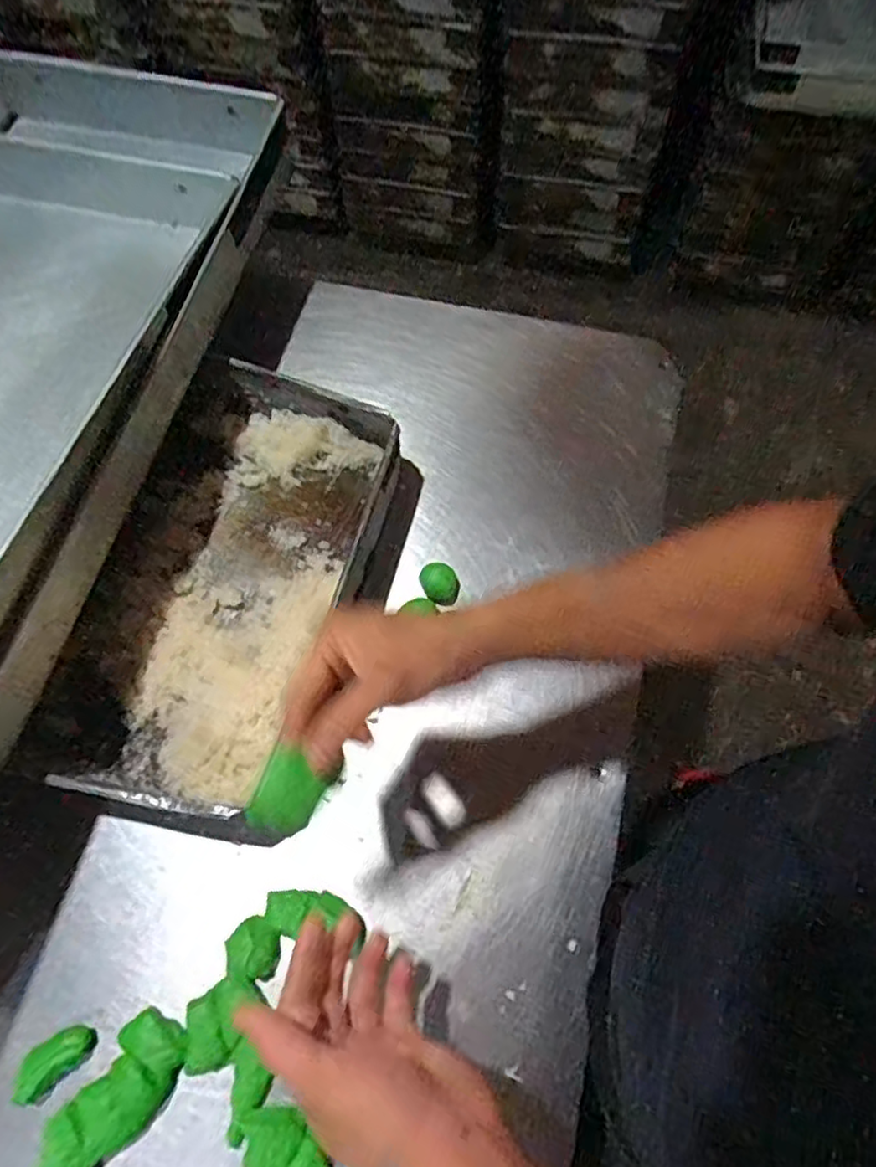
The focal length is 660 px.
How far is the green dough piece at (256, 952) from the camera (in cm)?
47.5
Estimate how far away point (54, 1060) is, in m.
0.446
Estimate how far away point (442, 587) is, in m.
0.573
